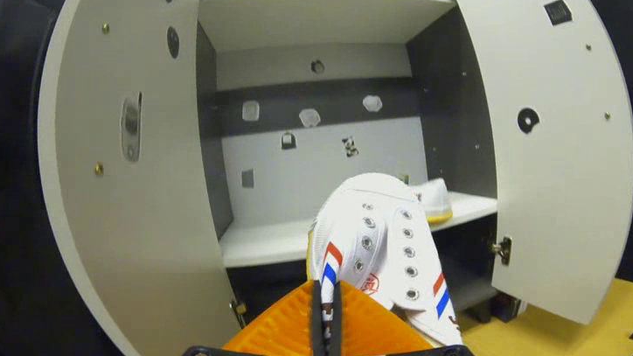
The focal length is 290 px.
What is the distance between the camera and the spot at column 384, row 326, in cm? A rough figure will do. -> about 9 centimeters
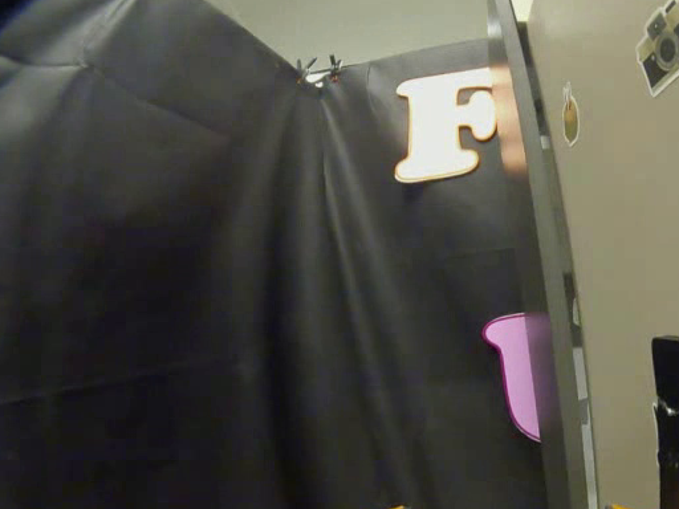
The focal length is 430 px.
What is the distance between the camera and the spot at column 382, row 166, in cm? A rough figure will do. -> about 87 centimeters
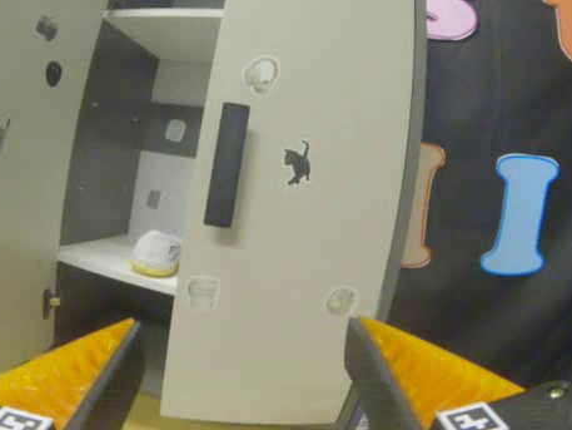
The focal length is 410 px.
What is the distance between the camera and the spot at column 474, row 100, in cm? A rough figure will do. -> about 85 centimeters
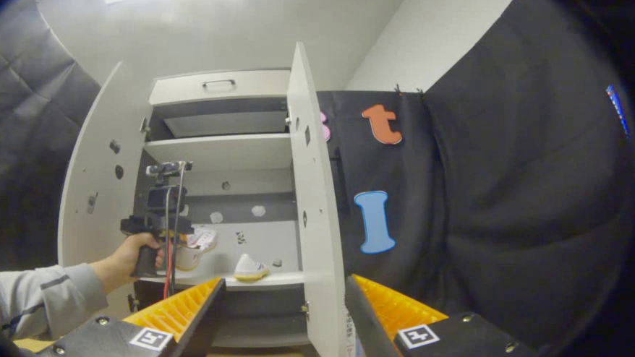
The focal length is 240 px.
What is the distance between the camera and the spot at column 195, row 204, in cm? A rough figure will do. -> about 80 centimeters
